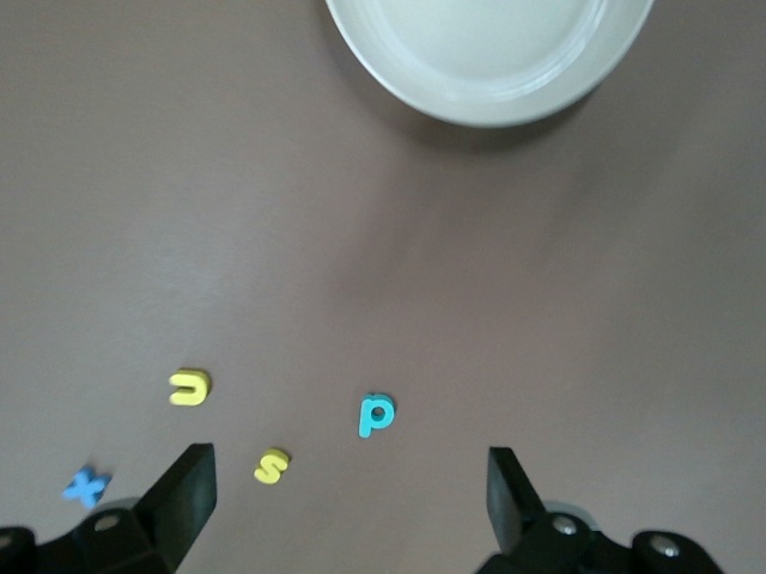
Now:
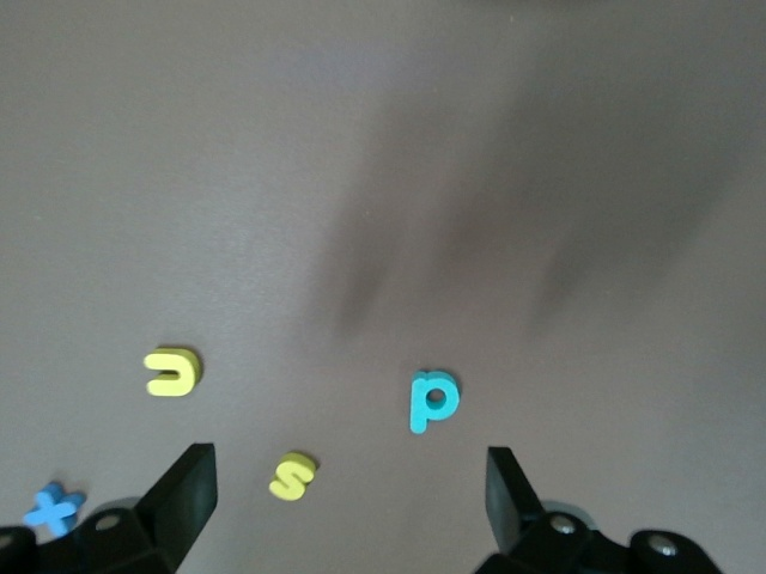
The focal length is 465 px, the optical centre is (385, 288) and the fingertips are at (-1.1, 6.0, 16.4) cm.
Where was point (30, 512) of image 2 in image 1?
[68, 488]
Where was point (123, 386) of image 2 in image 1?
[150, 397]
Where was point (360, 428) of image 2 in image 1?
[323, 432]
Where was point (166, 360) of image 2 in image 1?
[186, 379]
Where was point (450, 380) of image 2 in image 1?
[388, 401]
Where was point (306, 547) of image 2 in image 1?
[278, 519]
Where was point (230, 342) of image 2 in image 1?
[233, 367]
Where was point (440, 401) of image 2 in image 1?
[380, 415]
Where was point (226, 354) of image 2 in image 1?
[230, 375]
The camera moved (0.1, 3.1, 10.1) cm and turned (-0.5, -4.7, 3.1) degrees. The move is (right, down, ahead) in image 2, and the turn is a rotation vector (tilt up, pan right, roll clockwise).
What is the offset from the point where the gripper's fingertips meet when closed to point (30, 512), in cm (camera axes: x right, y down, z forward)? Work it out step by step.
Same point in image 1: (68, 488)
Lens distortion: small
Corrected for the turn = (68, 488) rotated by (0.5, 4.7, -3.1) degrees = (132, 489)
Parallax in x = 132 − 30 = 102 px
Pixels from centre = 132 − 385 = -253 px
Depth = (focal length × move right − pixels from centre × move ahead) / parallax = (465 × 0.1 − (-253) × 10.1) / 102 = (46.5 − (-2555.3)) / 102 = 2601.8 / 102 = 25.5 cm
Right of the camera ≈ -19.7 cm
Down from the camera ≈ 12.5 cm
Offset = (right, down, depth) − fingertips = (-19.7, 12.5, 25.5) − (-1.1, 6.0, 16.4) = (-18.6, 6.5, 9.1) cm
Between the fingers? no
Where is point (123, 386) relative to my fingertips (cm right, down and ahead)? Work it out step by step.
Same point in image 1: (150, 397)
Lens distortion: small
Corrected for the turn = (150, 397) rotated by (0.5, 4.7, -3.1) degrees = (202, 400)
Parallax in x = 202 − 123 = 79 px
Pixels from centre = 202 − 385 = -183 px
Depth = (focal length × move right − pixels from centre × move ahead) / parallax = (465 × 0.1 − (-183) × 10.1) / 79 = (46.5 − (-1848.3)) / 79 = 1894.8 / 79 = 24.0 cm
Right of the camera = (x − centre x) × depth / focal length = (123 − 385) × 24.0 / 465 = -13.5 cm
Down from the camera = (y − centre y) × depth / focal length = (386 − 288) × 24.0 / 465 = 5.1 cm
Offset = (right, down, depth) − fingertips = (-13.5, 5.1, 24.0) − (-1.1, 6.0, 16.4) = (-12.4, -0.9, 7.6) cm
Between the fingers? no
